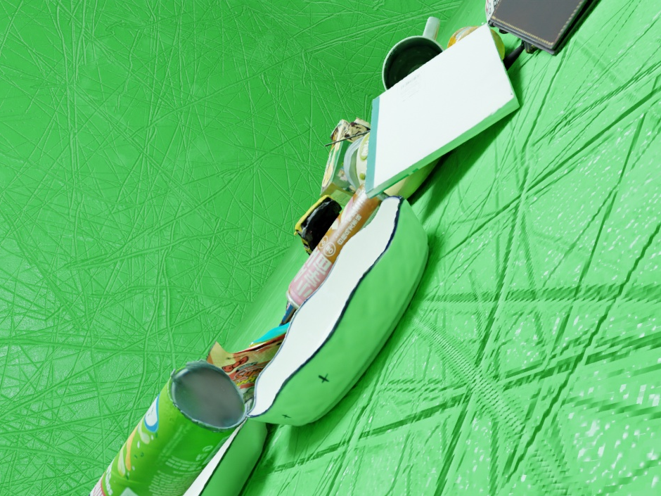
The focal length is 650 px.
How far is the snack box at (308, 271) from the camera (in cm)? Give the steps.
Edge pixels: (333, 228), (281, 323)
Real size ≈ 14.5 cm
Apparent size = √((333 - 281)² + (323 - 228)²) = 108 px
Distance from the camera = focal length · real size / apparent size = 650 · 14.5 / 108 = 87.3 cm
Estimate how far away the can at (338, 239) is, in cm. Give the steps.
Edge pixels: (368, 196), (289, 304)
Real size ≈ 13.9 cm
Apparent size = √((368 - 289)² + (304 - 196)²) = 134 px
Distance from the camera = focal length · real size / apparent size = 650 · 13.9 / 134 = 67.4 cm
